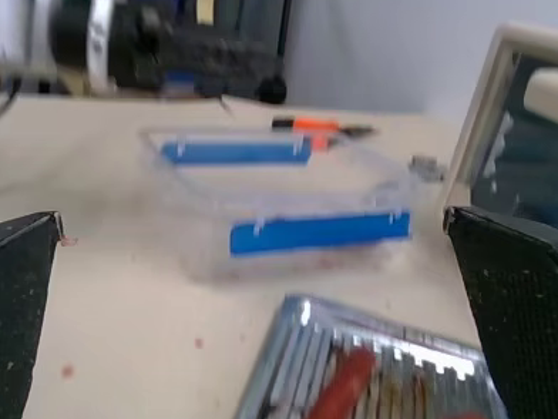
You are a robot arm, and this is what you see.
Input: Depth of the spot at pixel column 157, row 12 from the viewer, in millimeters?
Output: 324 mm.
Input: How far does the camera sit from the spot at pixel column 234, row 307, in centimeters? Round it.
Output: 35 cm.
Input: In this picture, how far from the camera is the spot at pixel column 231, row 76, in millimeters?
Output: 345 mm.
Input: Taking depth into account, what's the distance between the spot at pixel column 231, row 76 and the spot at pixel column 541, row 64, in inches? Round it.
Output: 10 in.
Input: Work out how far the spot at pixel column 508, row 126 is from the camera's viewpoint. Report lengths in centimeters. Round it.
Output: 47 cm.
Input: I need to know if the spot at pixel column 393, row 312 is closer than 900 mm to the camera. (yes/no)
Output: Yes.
